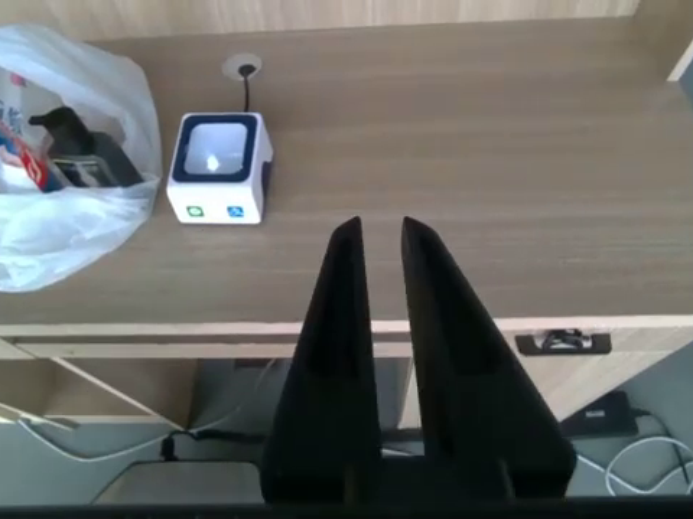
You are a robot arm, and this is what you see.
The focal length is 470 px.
Looking at the spot at pixel x=390, y=417 and the spot at pixel x=9, y=309, what sits nearer the lens is the spot at pixel x=9, y=309.
The bag seen at x=39, y=229 sits 461mm from the camera.
The estimated distance from the scanner seen at x=220, y=165 to the bag seen at x=39, y=229 is 188mm.
The distance from the camera to the spot at pixel x=472, y=32 is 696mm.
From the look of it, the scanner seen at x=220, y=165 is 505mm from the camera.
